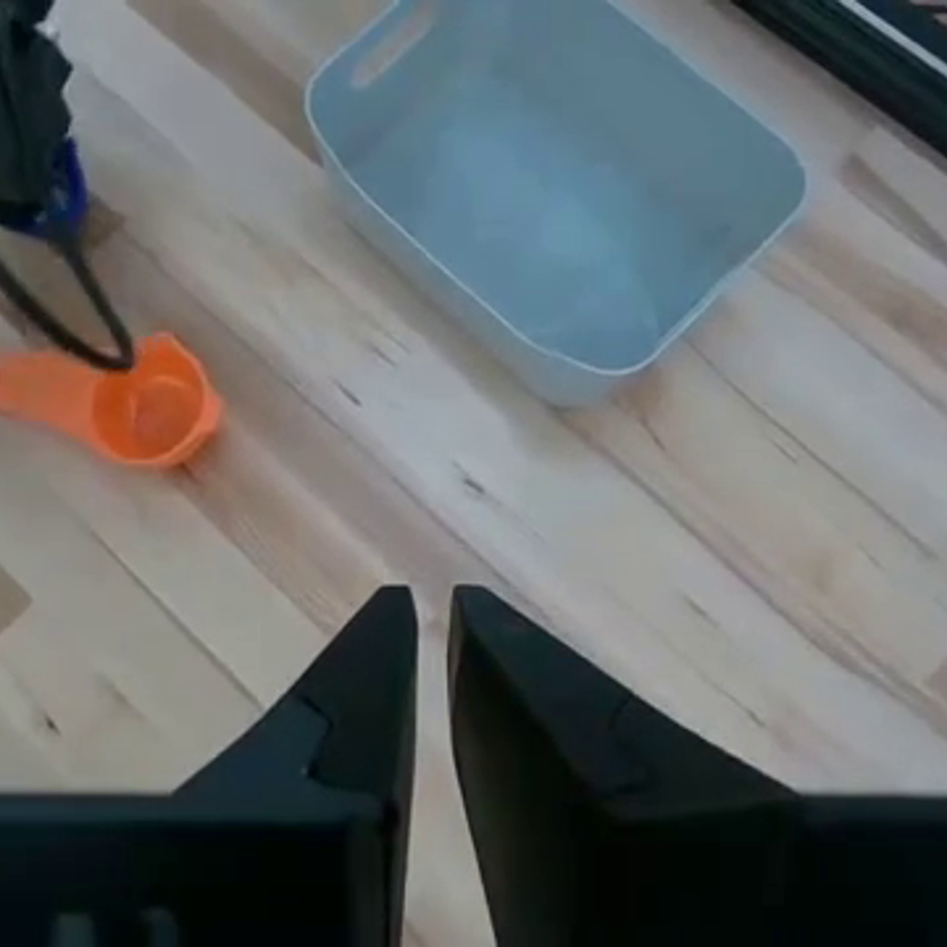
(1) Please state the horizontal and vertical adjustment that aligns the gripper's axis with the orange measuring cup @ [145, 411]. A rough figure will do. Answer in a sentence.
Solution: In the end effector's frame, pointing the fingers straight at the orange measuring cup @ [145, 411] calls for a shift of 0.12 metres to the left and 0.06 metres down.
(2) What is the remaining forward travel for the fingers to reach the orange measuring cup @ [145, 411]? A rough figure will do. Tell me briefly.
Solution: Approximately 0.32 metres.
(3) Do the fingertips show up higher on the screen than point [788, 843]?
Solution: Yes.
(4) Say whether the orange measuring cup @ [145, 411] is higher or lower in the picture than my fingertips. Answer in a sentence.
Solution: The orange measuring cup @ [145, 411] is higher in the picture.
